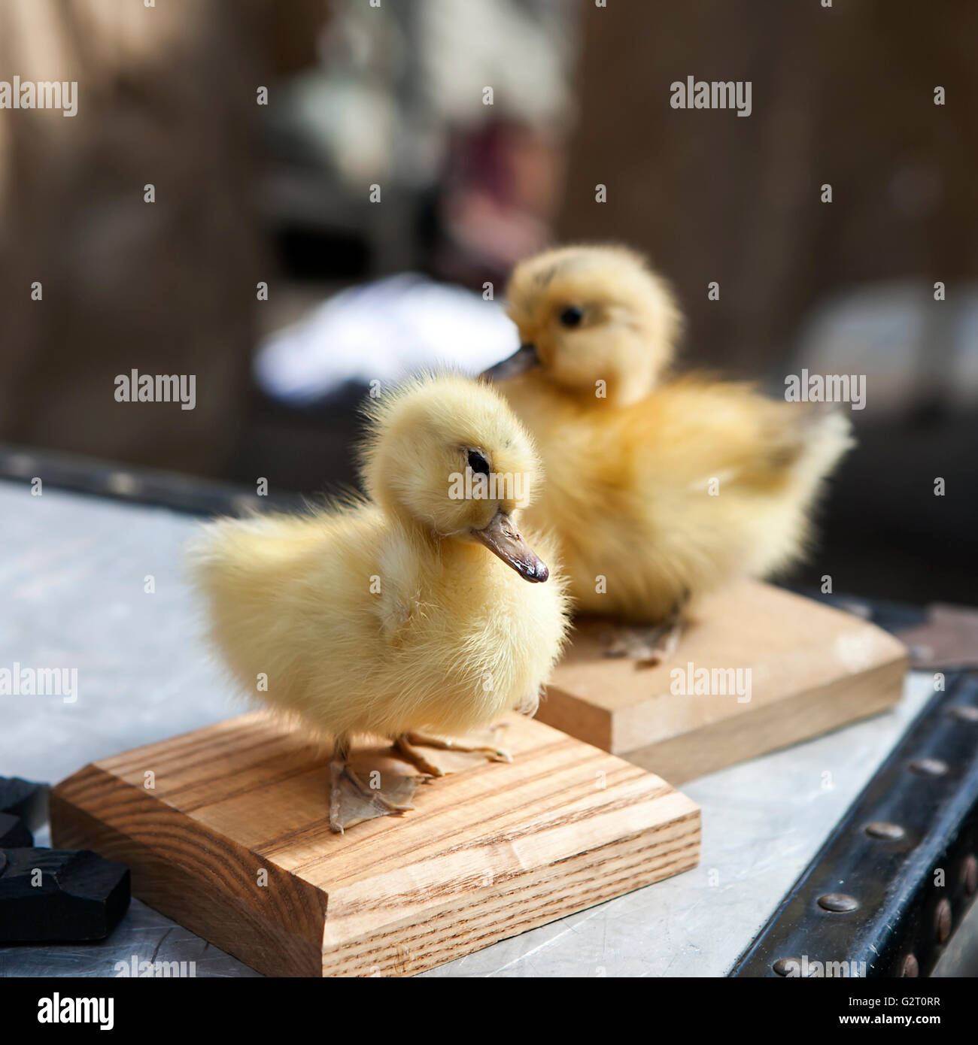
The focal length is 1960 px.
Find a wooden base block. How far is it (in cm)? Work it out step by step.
Position in the image: (381, 868)
Endpoints: (56, 843), (694, 847)
Size in the image = sqrt((694 - 56)^2 + (847 - 843)^2) = 638 px
Actual size ≈ 16.0 cm
Distance = focal length * actual size / size in the image = 1960 * 16.0 / 638 = 49.2 cm
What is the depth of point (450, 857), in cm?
47.9
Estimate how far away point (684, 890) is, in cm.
51.2
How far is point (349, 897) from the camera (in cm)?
45.8
